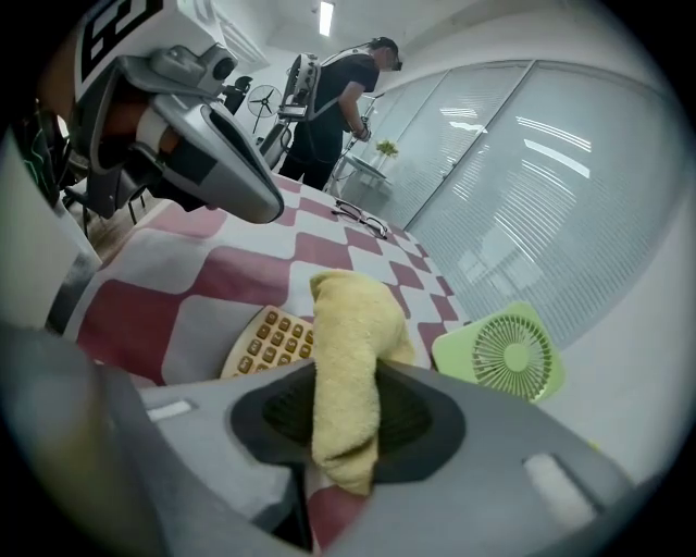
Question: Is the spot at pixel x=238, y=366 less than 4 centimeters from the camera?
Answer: No.

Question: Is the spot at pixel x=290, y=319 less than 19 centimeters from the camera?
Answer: Yes.

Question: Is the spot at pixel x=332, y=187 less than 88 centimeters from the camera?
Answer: No.

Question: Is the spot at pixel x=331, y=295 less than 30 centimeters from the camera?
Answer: Yes.

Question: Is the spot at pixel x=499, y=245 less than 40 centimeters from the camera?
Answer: No.

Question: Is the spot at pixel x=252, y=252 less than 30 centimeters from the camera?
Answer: Yes.

